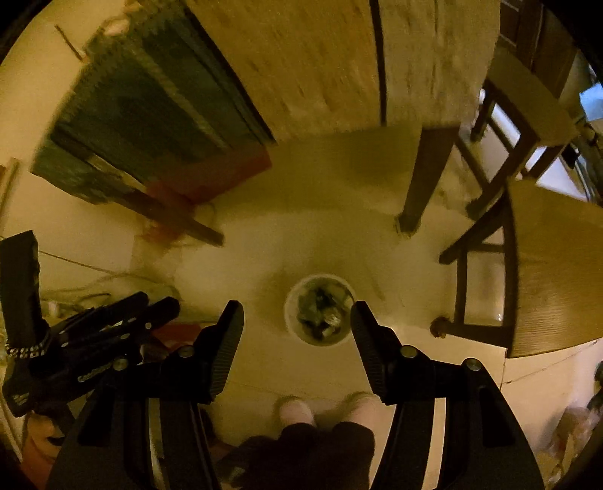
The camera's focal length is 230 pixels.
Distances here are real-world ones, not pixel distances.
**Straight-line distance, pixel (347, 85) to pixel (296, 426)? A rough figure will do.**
30 inches

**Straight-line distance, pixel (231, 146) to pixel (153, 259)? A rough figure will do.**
33 inches

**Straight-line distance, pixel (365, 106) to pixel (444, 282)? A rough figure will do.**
23 inches

